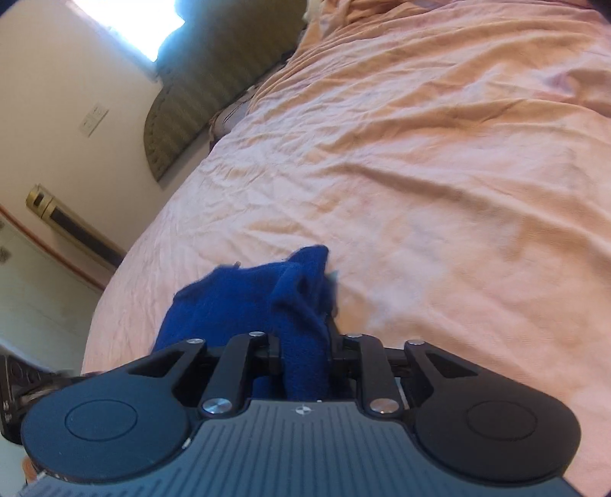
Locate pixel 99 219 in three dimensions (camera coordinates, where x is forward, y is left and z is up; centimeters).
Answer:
(127.3, 111.8, 20.4)

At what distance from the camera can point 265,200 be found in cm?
30.7

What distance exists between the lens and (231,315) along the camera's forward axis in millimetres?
180

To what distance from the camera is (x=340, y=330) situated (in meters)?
0.154

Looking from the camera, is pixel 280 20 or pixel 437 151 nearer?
pixel 437 151

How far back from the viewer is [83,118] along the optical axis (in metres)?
1.028

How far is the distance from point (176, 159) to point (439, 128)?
1465 millimetres

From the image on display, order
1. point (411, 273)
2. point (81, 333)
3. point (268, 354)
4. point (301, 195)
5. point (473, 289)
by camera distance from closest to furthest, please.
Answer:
point (268, 354)
point (473, 289)
point (411, 273)
point (301, 195)
point (81, 333)

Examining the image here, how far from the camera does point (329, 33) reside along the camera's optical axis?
599mm

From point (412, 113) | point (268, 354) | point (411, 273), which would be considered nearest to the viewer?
point (268, 354)

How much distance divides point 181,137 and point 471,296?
59.62 inches

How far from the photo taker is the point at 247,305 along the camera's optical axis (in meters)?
0.176

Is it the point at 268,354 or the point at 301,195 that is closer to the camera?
the point at 268,354

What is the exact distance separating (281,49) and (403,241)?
1.636m

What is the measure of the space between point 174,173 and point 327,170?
1.384 meters

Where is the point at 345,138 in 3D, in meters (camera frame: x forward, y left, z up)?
(0.267, -0.044, 0.118)

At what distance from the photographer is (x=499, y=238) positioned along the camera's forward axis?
4.61 inches

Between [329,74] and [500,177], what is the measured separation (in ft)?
1.244

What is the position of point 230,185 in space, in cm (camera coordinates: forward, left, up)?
(41.3, 10.9, 10.6)

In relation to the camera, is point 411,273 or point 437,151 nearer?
point 411,273

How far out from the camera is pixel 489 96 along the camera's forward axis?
0.536ft

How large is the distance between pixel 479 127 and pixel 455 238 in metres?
0.101

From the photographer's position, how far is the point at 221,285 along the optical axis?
0.674ft
